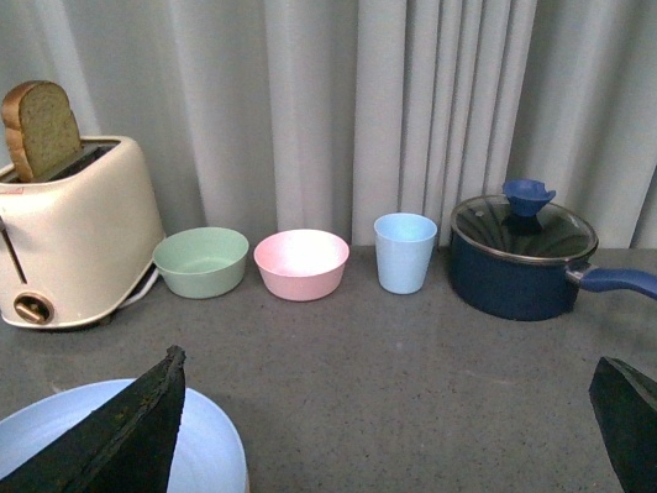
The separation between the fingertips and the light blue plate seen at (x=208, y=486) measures 318 millimetres.
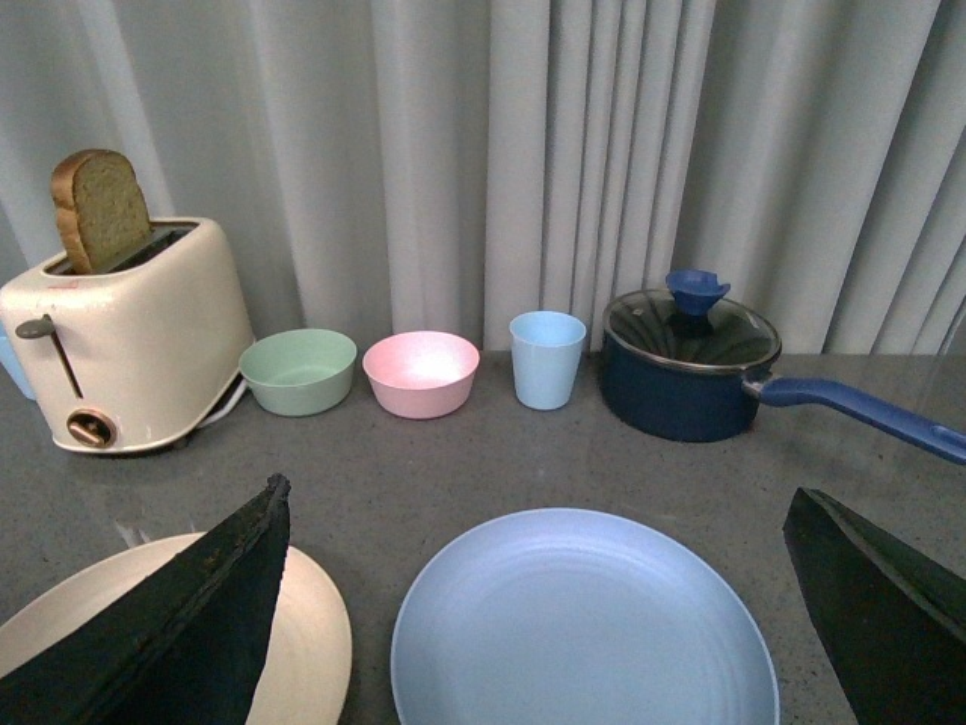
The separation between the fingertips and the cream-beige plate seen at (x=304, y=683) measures 315 millimetres.
